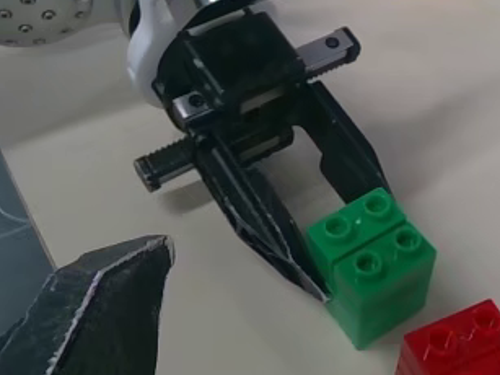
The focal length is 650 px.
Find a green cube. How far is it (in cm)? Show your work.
Pixel: (373, 256)
Edge pixels: (331, 291), (419, 232)
Size in the image = sqrt((419 - 331)^2 + (291 - 232)^2) = 106 px
Actual size ≈ 3.5 cm
Depth = focal length * actual size / size in the image = 650 * 3.5 / 106 = 21.5 cm
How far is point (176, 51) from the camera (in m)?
0.229
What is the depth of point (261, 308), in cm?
23.0
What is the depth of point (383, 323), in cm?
22.0
